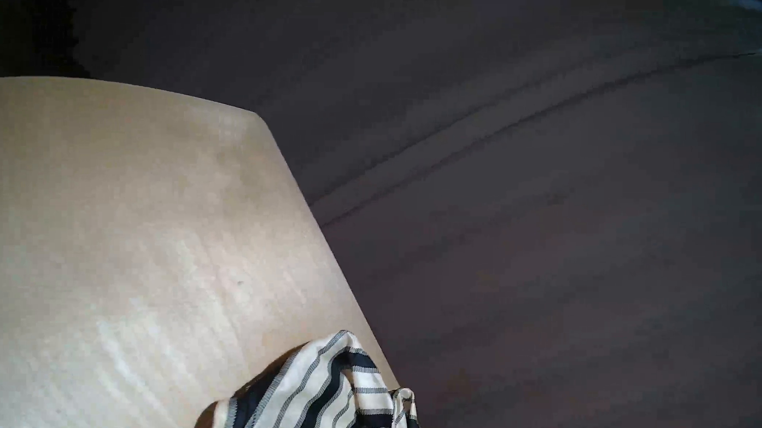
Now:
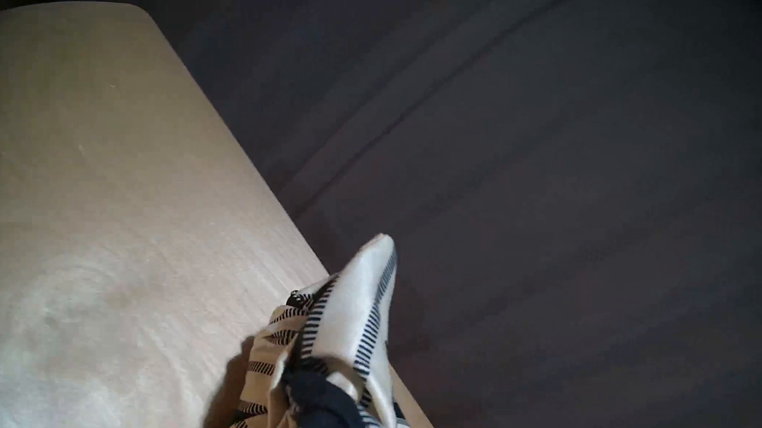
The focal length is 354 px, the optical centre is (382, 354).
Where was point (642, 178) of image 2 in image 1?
[567, 267]
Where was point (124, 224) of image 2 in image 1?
[313, 321]
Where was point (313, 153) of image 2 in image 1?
[317, 201]
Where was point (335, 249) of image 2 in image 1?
hidden
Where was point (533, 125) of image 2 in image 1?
[495, 217]
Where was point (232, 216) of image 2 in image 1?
[345, 307]
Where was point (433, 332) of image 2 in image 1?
[396, 359]
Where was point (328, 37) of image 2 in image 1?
[347, 107]
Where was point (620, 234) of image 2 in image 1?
[545, 305]
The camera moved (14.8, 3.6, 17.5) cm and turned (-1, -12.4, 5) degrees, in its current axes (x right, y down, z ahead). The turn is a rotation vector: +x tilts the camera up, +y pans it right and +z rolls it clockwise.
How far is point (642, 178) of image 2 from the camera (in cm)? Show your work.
In image 1: (567, 267)
Lens distortion: too large to triangulate
Depth by eye ≈ 55.6 cm
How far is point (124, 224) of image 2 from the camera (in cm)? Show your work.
In image 1: (313, 321)
Lens distortion: too large to triangulate
Depth by eye ≈ 17.7 cm
